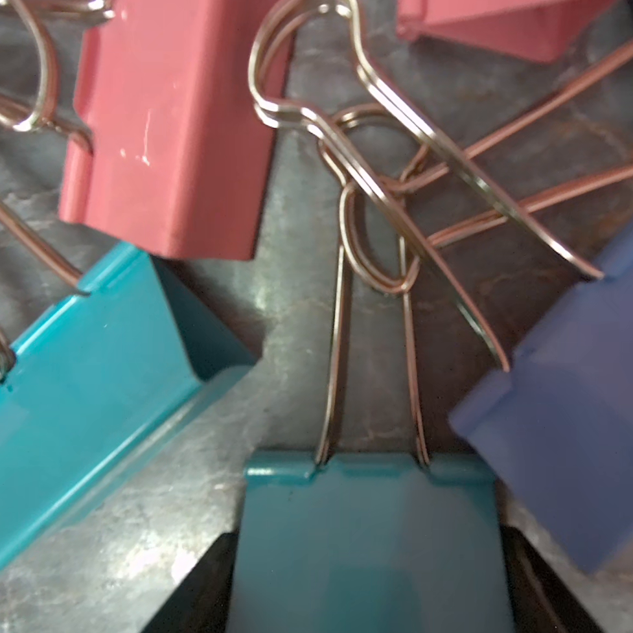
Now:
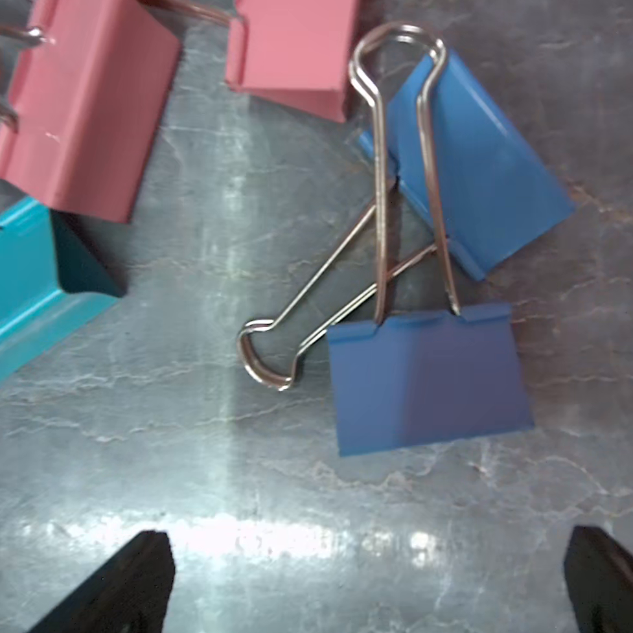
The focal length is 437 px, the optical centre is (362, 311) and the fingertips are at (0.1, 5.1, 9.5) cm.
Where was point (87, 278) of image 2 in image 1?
[216, 348]
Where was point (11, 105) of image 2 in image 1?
[80, 116]
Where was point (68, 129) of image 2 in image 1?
[180, 140]
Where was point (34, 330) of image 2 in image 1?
[159, 436]
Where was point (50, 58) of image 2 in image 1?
[123, 39]
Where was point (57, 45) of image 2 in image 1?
[130, 18]
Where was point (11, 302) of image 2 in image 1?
[124, 400]
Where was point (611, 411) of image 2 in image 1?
out of view
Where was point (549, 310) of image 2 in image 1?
out of view
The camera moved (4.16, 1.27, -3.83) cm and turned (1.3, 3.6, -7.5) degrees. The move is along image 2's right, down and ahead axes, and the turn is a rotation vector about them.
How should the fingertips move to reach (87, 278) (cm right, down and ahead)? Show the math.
Same point in image 1: (216, 348)
Lens distortion: small
Corrected for the turn = (216, 348) rotated by (-1.3, -3.6, 7.5) degrees = (180, 337)
Disparity in x = 180 − 87 = 93 px
Pixels from centre = 180 − 362 = -182 px
Depth = (focal length × move right − pixels from centre × move ahead) ÷ disparity = (437 × 4.16 − (-182) × (-3.83)) ÷ 93 = (1817.92 − 697.06) ÷ 93 = 1120.86 ÷ 93 = 12.1 cm
Right of the camera = (x − centre x) × depth ÷ focal length = (87 − 362) × 12.1 ÷ 437 = -7.6 cm
Down from the camera = (y − centre y) × depth ÷ focal length = (278 − 311) × 12.1 ÷ 437 = -0.9 cm
Offset = (right, down, depth) − fingertips = (-7.6, -0.9, 12.1) − (0.1, 5.1, 9.5) = (-7.7, -6.0, 2.6) cm
Would closing now pinch that exact spot? no
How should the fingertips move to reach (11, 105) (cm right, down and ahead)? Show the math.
Same point in image 1: (80, 116)
Lens distortion: small
Corrected for the turn = (80, 116) rotated by (-1.3, -3.6, 7.5) degrees = (72, 82)
Disparity in x = 72 − 11 = 61 px
Pixels from centre = 72 − 362 = -290 px
Depth = (focal length × move right − pixels from centre × move ahead) ÷ disparity = (437 × 4.16 − (-290) × (-3.83)) ÷ 61 = (1817.92 − 1110.7) ÷ 61 = 707.22 ÷ 61 = 11.6 cm
Right of the camera ≈ -9.4 cm
Down from the camera ≈ -5.1 cm
Offset = (right, down, depth) − fingertips = (-9.4, -5.1, 11.6) − (0.1, 5.1, 9.5) = (-9.5, -10.2, 2.1) cm
Would closing now pinch that exact spot? no
